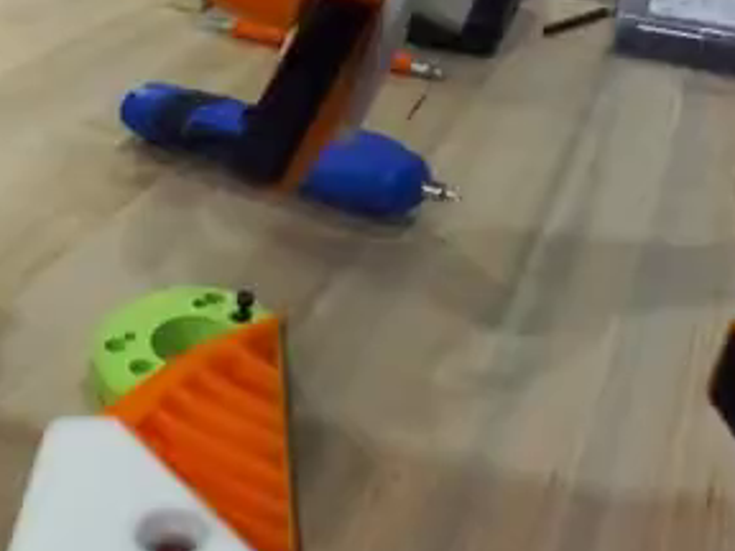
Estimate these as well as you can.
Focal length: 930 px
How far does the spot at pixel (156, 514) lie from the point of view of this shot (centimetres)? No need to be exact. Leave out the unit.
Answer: 15
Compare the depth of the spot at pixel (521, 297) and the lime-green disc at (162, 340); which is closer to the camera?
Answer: lime-green disc at (162, 340)
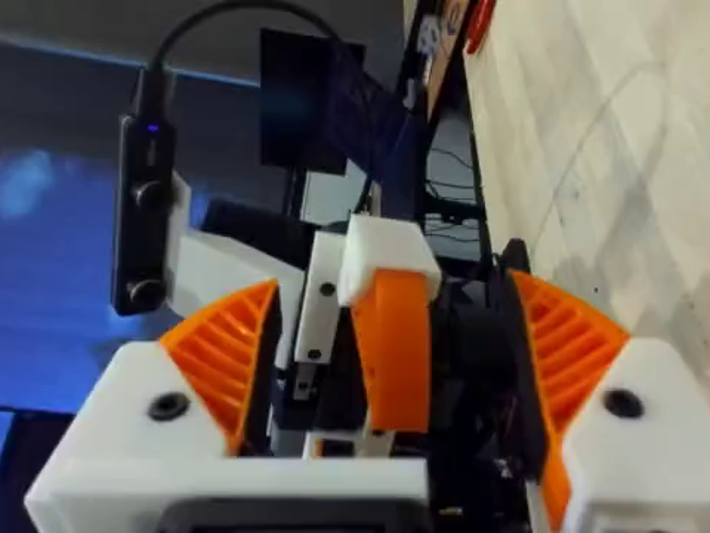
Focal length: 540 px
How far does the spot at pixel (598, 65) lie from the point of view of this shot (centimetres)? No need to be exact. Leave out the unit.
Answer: 39
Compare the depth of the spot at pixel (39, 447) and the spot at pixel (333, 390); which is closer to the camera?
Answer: spot at pixel (333, 390)
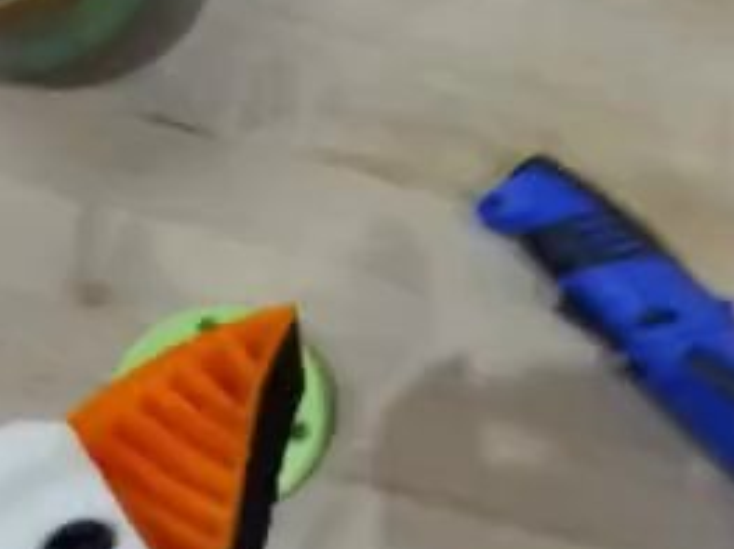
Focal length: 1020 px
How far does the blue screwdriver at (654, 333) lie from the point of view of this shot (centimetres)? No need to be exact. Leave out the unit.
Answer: 42
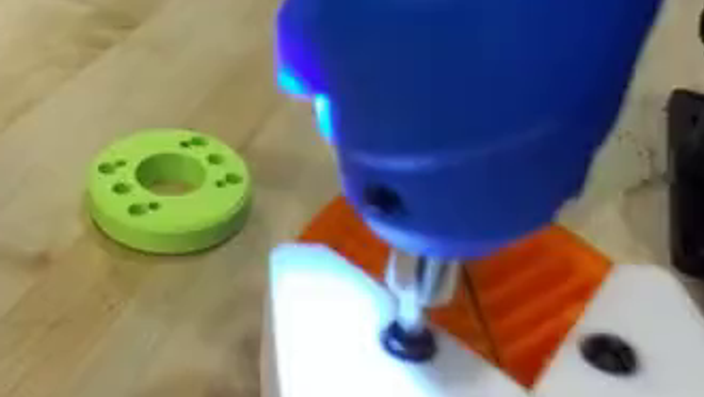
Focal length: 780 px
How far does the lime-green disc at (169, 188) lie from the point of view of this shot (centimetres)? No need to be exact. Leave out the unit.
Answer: 42
